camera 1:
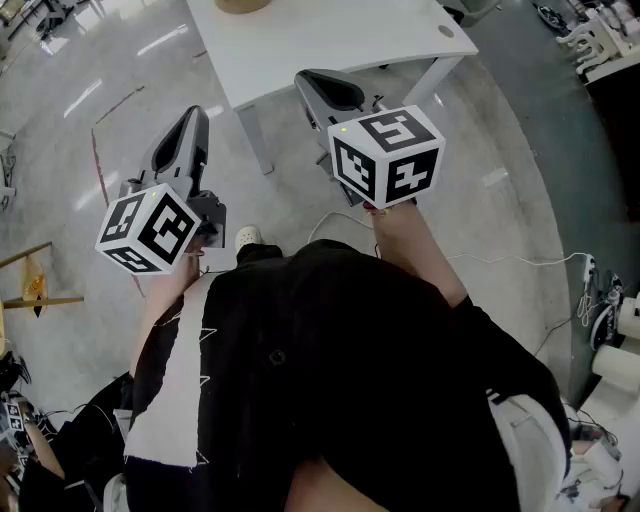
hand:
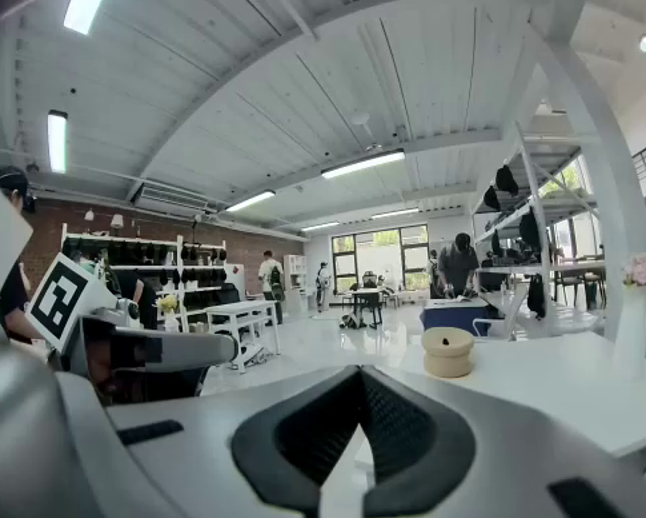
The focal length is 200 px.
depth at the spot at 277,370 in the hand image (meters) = 2.29
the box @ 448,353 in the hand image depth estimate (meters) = 0.45
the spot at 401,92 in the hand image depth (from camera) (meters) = 1.66
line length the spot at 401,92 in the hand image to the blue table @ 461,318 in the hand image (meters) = 2.44
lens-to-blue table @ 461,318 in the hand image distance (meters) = 1.68
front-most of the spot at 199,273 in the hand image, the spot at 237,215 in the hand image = spot at 199,273 in the hand image
